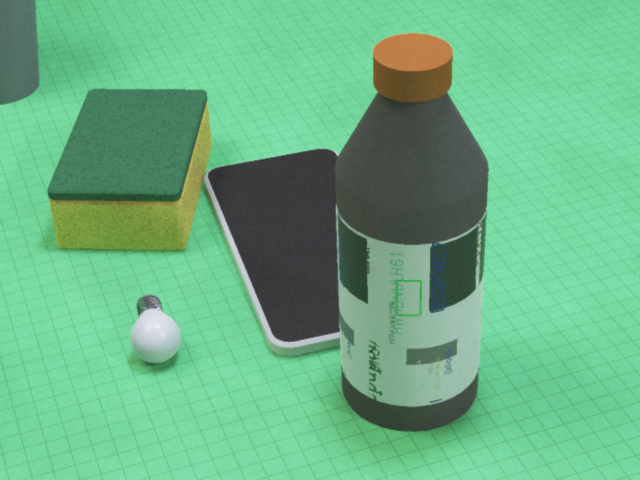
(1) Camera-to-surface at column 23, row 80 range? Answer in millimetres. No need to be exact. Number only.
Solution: 810
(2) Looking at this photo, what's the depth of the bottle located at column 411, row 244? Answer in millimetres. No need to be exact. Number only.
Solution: 515
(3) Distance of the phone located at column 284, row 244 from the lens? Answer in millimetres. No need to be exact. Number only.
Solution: 673
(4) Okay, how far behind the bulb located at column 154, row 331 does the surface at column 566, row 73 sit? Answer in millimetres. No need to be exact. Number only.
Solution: 219
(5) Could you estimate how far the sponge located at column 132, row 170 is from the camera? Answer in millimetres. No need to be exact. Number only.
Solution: 679
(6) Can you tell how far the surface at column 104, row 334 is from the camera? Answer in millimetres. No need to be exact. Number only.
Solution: 633
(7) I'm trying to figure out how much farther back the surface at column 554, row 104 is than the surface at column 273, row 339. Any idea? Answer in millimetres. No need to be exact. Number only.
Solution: 177
